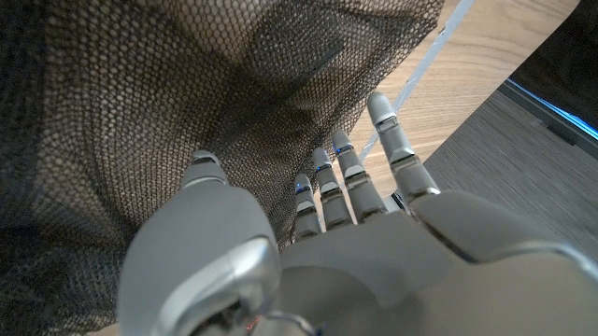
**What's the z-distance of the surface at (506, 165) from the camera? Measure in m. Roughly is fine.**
1.21 m

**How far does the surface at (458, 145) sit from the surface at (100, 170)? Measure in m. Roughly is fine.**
1.79 m

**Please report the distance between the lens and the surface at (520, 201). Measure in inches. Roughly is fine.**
47 in

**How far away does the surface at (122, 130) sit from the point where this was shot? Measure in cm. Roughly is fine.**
13 cm

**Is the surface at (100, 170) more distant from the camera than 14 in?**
No

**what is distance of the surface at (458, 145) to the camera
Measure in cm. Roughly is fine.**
141 cm

